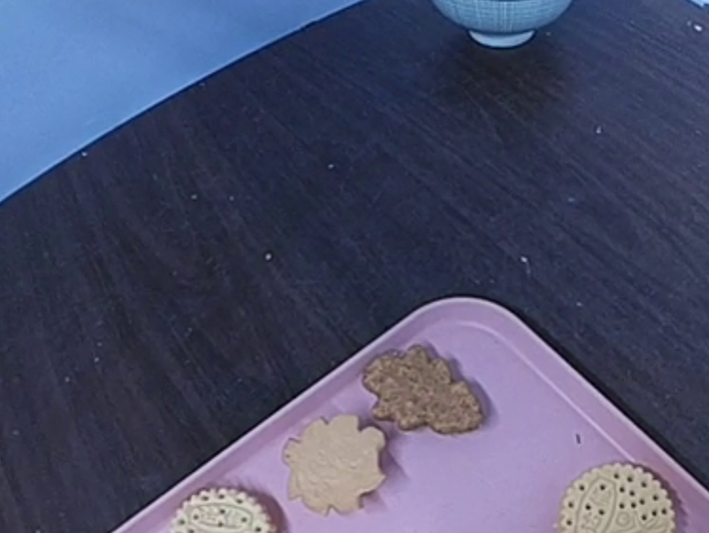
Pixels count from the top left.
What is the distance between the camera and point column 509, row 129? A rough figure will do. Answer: About 378 mm.
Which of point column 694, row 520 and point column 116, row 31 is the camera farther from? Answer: Point column 116, row 31.
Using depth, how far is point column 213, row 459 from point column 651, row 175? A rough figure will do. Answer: About 277 mm.
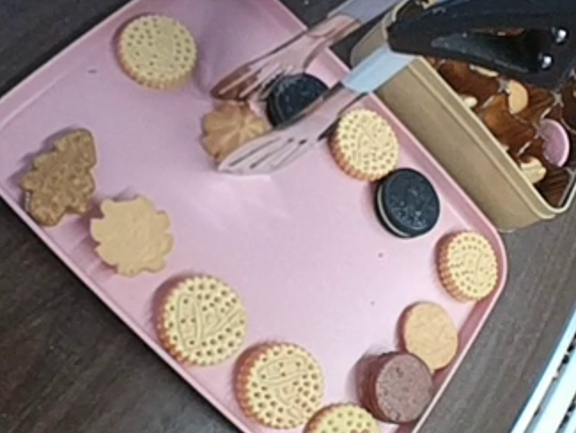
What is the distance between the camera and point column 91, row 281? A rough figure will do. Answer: About 288 mm.
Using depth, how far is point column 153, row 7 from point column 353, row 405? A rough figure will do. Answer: About 272 mm.
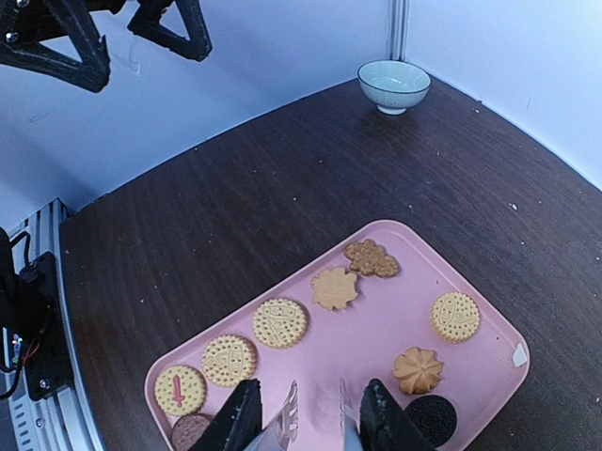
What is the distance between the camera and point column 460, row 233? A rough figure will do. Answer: About 327 mm.
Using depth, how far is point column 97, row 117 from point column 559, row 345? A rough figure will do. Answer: About 647 mm.
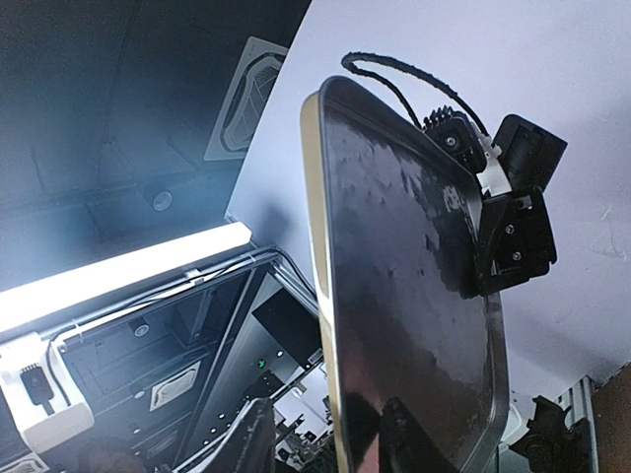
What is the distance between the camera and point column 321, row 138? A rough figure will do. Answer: About 105 mm.
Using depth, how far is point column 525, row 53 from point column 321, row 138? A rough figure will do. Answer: About 552 mm.
